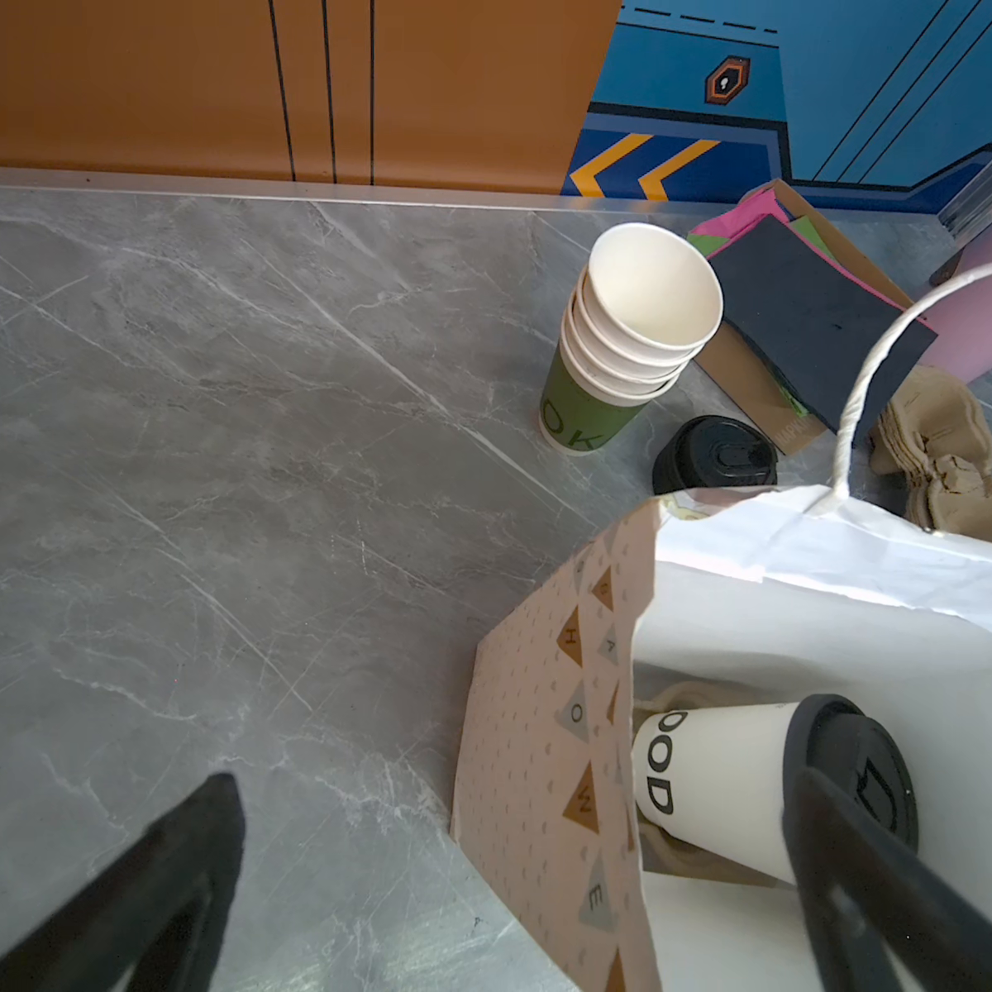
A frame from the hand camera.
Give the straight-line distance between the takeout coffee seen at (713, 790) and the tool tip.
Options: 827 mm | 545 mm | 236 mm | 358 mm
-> 236 mm
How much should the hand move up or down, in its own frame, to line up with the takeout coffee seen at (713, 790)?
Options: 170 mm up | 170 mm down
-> 170 mm down
